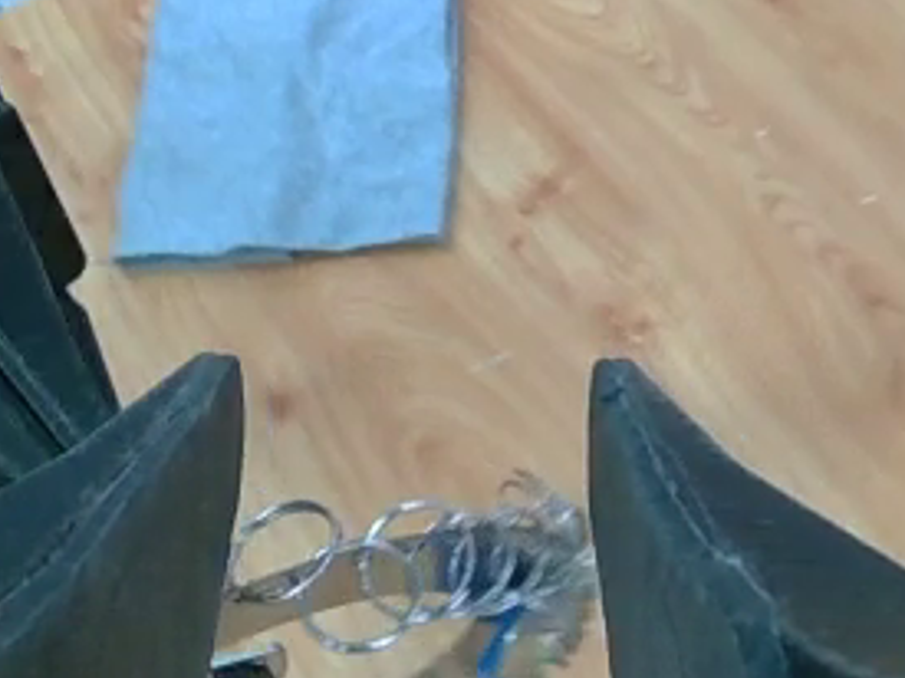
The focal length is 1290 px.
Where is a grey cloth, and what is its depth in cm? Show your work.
Position in the image: (297, 90)
Opposite edges: (140, 112), (456, 122)
Apparent span = √((456 - 140)² + (122 - 112)²) = 316 px
Actual span ≈ 17.5 cm
Distance from the camera = focal length · actual span / apparent span = 1290 · 17.5 / 316 = 71.4 cm
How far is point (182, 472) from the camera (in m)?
0.116
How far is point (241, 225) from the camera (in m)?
0.656
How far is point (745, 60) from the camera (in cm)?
68.9
